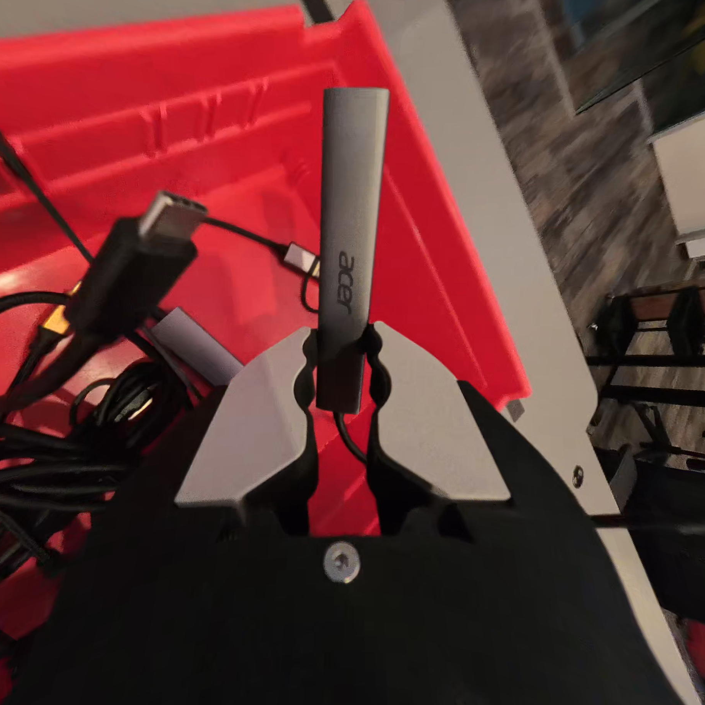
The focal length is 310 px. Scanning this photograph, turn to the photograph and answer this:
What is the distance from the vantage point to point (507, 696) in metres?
0.039

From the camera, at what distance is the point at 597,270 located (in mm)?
2065

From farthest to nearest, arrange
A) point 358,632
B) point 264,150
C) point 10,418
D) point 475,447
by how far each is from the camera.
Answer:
point 264,150
point 10,418
point 475,447
point 358,632

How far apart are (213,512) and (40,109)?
0.124 meters

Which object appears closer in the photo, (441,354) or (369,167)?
(369,167)

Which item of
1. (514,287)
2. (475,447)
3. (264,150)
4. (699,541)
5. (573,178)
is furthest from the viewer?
(573,178)

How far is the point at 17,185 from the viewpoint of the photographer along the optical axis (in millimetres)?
104

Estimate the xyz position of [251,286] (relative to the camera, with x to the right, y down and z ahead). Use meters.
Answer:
(-0.067, -0.044, 0.202)

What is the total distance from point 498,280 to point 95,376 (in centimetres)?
36.0

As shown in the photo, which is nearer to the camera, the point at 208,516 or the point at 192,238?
the point at 208,516

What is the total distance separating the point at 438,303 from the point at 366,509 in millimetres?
124

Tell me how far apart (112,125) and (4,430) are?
0.115 m

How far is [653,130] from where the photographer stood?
105.60 inches

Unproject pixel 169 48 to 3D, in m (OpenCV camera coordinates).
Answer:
(-0.057, -0.095, 0.094)

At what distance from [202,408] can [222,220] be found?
0.493 ft

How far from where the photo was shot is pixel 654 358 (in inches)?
54.42

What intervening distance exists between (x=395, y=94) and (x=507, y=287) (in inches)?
10.57

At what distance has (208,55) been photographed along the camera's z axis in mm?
104

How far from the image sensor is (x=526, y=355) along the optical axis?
370 mm

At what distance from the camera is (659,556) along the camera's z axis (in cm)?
85.4

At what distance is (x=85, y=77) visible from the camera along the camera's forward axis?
0.285 feet

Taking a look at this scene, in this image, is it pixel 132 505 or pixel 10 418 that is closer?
pixel 132 505

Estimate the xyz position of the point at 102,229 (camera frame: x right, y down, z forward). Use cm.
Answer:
(-13.1, -6.4, 15.8)
